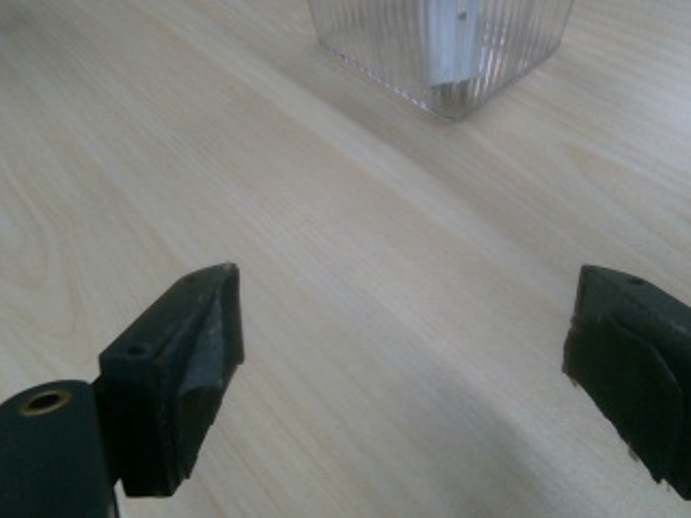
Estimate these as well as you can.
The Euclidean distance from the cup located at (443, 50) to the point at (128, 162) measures 14.9 centimeters.
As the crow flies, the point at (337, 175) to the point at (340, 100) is 4.8 centimeters.
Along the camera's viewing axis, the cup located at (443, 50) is 17.8 centimeters out.
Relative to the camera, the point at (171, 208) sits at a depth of 20.2 centimeters.
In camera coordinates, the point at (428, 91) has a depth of 20.2 centimeters.
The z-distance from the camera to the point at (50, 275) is 19.2 centimeters.
